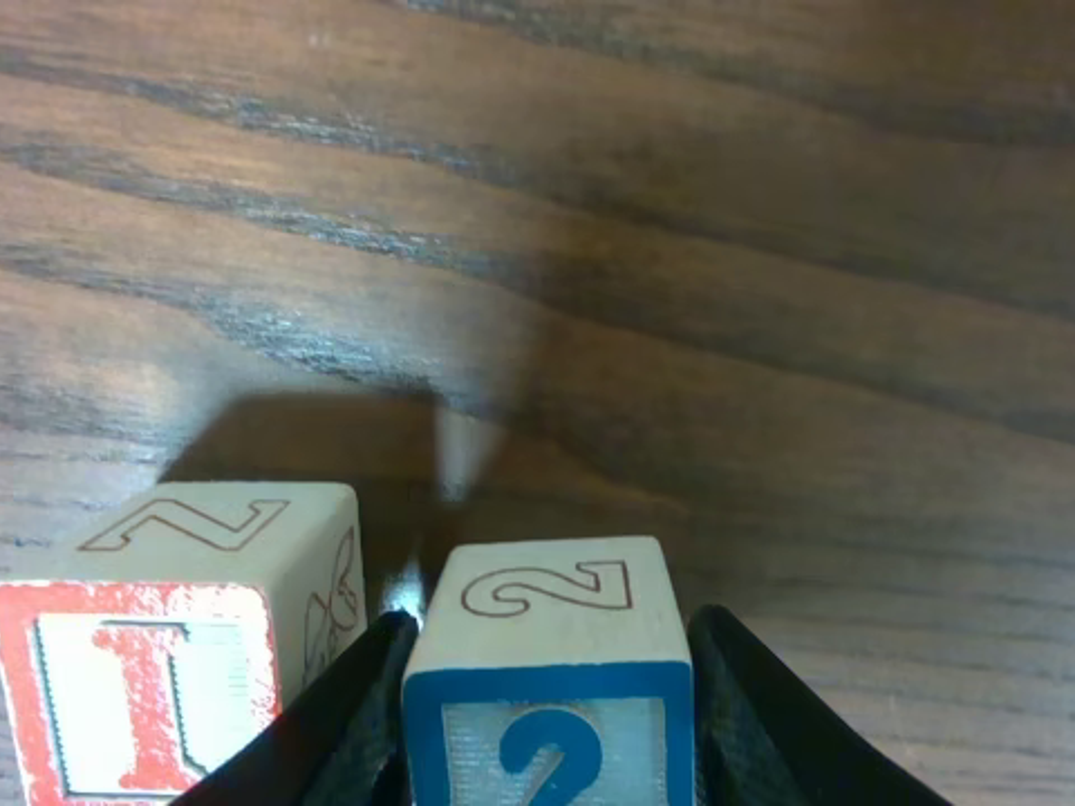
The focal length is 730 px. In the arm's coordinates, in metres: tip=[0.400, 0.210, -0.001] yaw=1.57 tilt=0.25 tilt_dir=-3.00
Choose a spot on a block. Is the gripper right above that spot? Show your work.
Block: at (547, 686)
Going straight down, the gripper lands at: (542, 666)
Error right in the picture ≈ 0.002 m
Error up in the picture ≈ 0.009 m (measured parallel to the ground, though from here the point appears below the landing spot)
Picture right, in the arm's axes = (cos(yaw), sin(yaw)) = (cos(1.57), sin(1.57)) = (0.001, 1.000)
Picture up, in the arm's axes = (-sin(yaw), cos(yaw)) = (-1.000, 0.001)
Move = error right * picture right + error up * picture up = 0.002 * (0.001, 1.000) + 0.009 * (-1.000, 0.001) = (-0.009, 0.002) m
Goal = tip + move = (0.400, 0.210) + (-0.009, 0.002) = (0.391, 0.212) m
Length of the move = sqrt((-0.009)^2 + 0.002^2) = 0.009 m
Lined up (within 0.02 m)? 0.009 < 0.02, so yes
